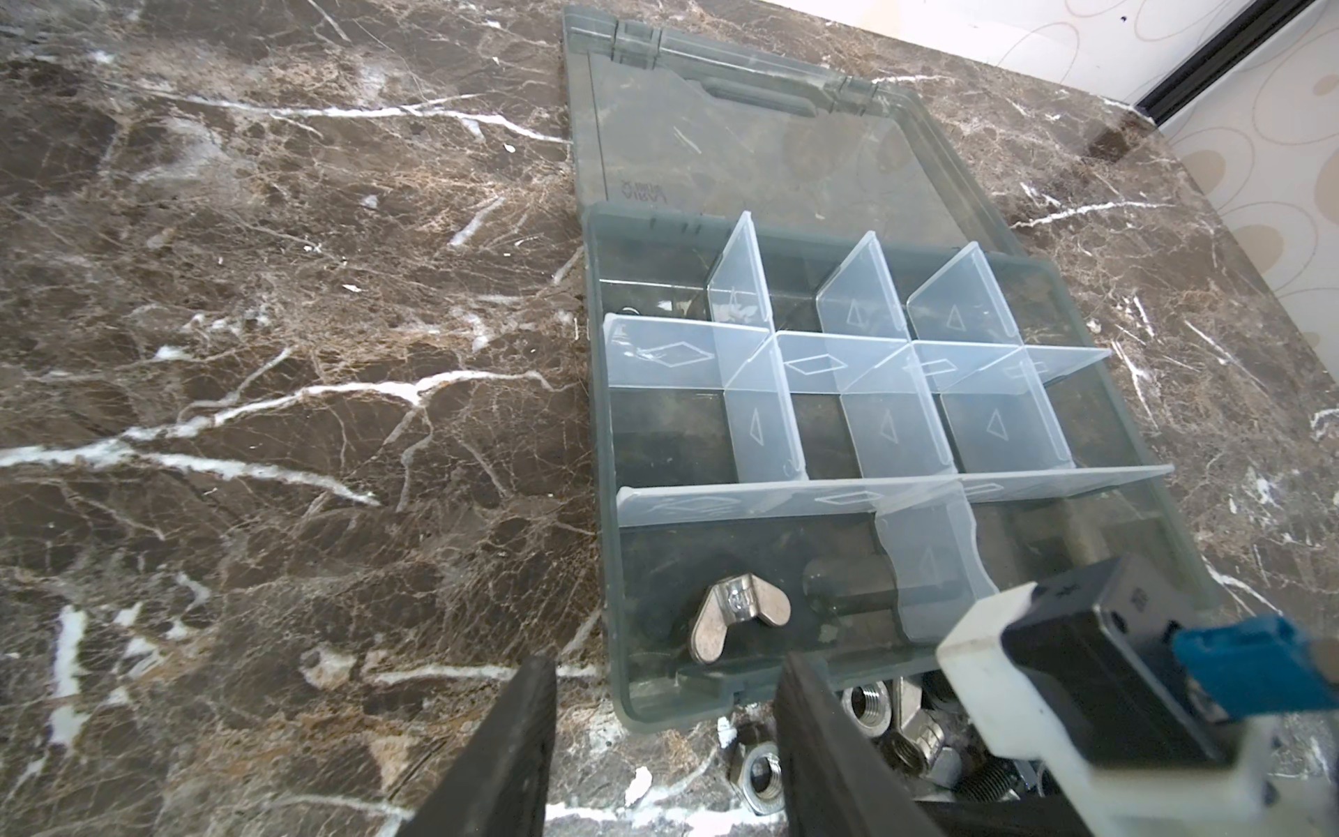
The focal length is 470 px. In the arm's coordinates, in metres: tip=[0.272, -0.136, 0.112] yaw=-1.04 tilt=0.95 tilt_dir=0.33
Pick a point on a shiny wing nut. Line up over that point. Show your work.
Shiny wing nut: pixel (741, 597)
Going straight down, the gripper lands at: (608, 680)
Offset right in the image ≈ 0.059 m
Offset up in the image ≈ 0.028 m
Image right, in the arm's axes = (cos(yaw), sin(yaw)) = (cos(-1.04), sin(-1.04)) = (0.506, -0.862)
Image up, in the arm's axes = (-sin(yaw), cos(yaw)) = (0.862, 0.506)
Move = offset right * image right + offset up * image up = 0.059 * (0.506, -0.862) + 0.028 * (0.862, 0.506) = (0.054, -0.037) m
Target = tip + move = (0.272, -0.136) + (0.054, -0.037) = (0.326, -0.173) m
Length of the move = sqrt(0.054^2 + (-0.037)^2) = 0.065 m
Lined up before moving (within 0.02 m)? 0.065 >= 0.02, so no
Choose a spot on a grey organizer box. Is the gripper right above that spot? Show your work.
Grey organizer box: pixel (844, 443)
Going straight down, the gripper lands at: (608, 680)
Offset right in the image ≈ 0.133 m
Offset up in the image ≈ 0.106 m
Image right, in the arm's axes = (cos(yaw), sin(yaw)) = (cos(-1.04), sin(-1.04)) = (0.506, -0.862)
Image up, in the arm's axes = (-sin(yaw), cos(yaw)) = (0.862, 0.506)
Move = offset right * image right + offset up * image up = 0.133 * (0.506, -0.862) + 0.106 * (0.862, 0.506) = (0.159, -0.061) m
Target = tip + move = (0.272, -0.136) + (0.159, -0.061) = (0.431, -0.197) m
Length of the move = sqrt(0.159^2 + (-0.061)^2) = 0.170 m
Lined up (within 0.02 m)? 0.170 >= 0.02, so no
